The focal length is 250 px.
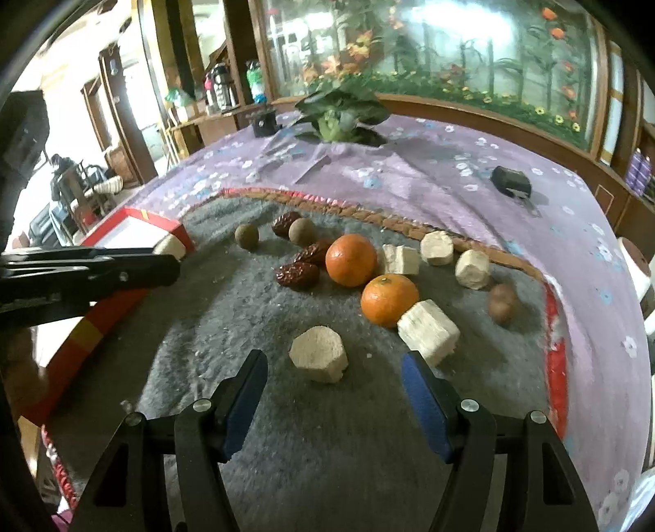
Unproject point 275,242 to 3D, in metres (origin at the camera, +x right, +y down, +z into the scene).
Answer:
(-0.047, -0.042, 0.211)

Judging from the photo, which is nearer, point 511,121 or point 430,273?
point 430,273

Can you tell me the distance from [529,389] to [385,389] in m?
0.091

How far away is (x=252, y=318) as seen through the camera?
16.3cm

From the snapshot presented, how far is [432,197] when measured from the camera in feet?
0.742

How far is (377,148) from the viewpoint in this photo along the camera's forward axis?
0.314 metres

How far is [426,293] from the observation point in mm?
161

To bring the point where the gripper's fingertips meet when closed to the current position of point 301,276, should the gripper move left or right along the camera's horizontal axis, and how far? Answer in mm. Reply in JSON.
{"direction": "left", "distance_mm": 20}

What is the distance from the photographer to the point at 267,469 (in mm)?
102

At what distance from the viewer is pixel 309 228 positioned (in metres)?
0.189

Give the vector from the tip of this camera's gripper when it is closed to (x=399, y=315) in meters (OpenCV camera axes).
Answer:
(0.036, -0.023, 0.003)

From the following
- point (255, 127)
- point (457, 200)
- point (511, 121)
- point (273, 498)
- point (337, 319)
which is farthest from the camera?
point (511, 121)

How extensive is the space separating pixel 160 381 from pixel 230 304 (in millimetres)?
76

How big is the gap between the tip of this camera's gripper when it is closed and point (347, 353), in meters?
0.016

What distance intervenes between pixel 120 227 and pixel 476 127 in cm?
130.9

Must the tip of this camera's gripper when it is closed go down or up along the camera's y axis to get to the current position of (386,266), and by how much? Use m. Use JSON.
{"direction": "up", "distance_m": 0.052}

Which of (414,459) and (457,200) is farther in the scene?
(457,200)

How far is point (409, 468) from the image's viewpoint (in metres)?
0.096

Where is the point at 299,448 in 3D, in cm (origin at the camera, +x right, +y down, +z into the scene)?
(-1.5, 8.0, 10.9)

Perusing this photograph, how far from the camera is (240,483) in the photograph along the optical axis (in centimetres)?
9.6

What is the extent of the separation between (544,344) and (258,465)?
187mm

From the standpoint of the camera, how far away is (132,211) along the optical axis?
0.289 meters

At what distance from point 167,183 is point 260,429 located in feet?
1.628

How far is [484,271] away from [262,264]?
0.534ft

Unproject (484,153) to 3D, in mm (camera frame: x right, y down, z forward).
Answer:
(276, -247, 341)

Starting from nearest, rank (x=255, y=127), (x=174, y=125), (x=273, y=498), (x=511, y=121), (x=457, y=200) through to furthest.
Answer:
(x=273, y=498), (x=457, y=200), (x=255, y=127), (x=511, y=121), (x=174, y=125)

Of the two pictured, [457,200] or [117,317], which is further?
[457,200]
